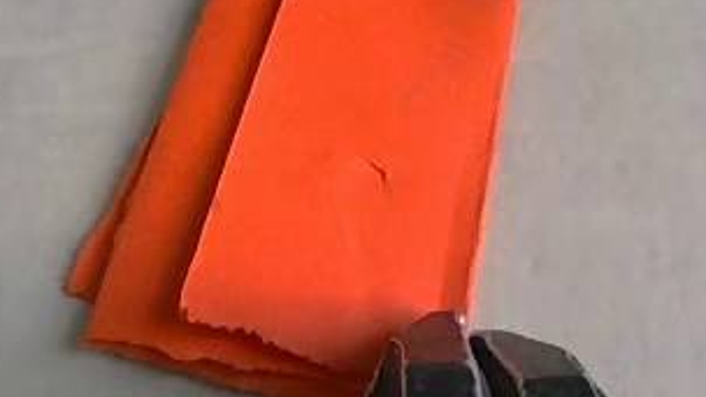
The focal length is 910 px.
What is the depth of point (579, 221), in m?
0.116
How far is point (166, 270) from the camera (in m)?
0.109
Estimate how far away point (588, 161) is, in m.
0.120
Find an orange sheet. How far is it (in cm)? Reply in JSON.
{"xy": [296, 214], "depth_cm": 11.2}
